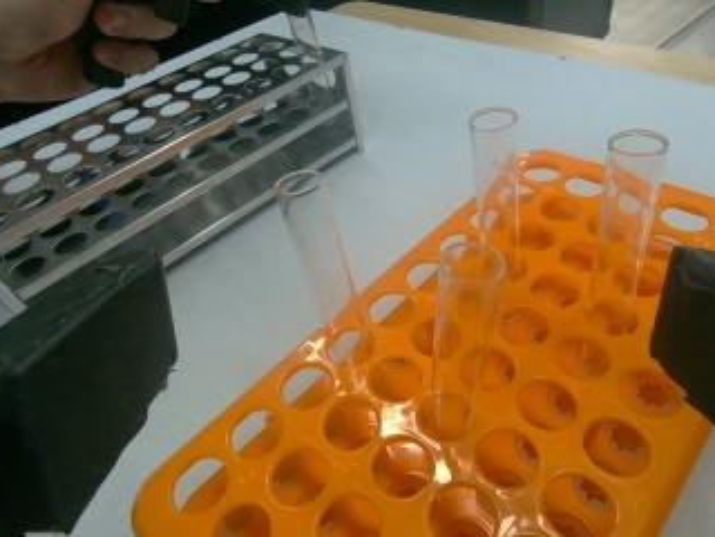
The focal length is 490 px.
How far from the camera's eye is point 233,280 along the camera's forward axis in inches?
11.37

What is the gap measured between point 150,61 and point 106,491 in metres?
0.26

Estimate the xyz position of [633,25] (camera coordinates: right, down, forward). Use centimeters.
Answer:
(117.8, -103.5, 201.2)

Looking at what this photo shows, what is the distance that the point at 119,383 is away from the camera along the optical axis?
0.229 ft

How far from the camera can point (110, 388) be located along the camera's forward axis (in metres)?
0.07

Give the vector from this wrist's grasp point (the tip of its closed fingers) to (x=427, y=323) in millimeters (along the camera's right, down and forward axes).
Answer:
(14, 12, 73)

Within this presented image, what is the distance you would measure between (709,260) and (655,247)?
0.446 feet

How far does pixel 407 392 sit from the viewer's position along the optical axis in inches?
6.61

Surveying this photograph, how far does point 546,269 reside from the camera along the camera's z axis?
0.625 feet

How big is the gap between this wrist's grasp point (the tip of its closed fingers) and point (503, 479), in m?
0.07

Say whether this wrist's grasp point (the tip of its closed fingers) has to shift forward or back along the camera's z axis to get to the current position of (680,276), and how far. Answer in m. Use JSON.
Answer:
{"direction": "back", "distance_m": 0.035}

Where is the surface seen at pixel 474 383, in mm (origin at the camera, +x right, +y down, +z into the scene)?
(32, 32, 133)

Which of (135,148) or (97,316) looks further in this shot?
(135,148)

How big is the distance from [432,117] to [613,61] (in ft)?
0.69

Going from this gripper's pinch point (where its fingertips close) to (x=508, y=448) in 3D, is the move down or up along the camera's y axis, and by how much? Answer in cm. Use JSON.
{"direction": "down", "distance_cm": 4.7}

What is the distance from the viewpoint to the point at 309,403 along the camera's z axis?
17.7cm

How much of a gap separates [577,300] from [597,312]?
11 mm

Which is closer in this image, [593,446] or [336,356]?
[593,446]

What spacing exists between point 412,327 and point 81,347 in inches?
5.24

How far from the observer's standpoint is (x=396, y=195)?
0.32m

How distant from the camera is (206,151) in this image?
0.31 m

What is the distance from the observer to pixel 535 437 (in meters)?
0.14

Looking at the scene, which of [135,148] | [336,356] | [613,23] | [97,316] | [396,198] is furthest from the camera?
[613,23]

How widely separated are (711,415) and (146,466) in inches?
8.36

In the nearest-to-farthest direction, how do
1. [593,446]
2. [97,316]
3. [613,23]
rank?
[97,316] → [593,446] → [613,23]

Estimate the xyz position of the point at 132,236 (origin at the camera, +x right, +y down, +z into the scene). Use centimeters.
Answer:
(-13.3, -1.9, 29.2)
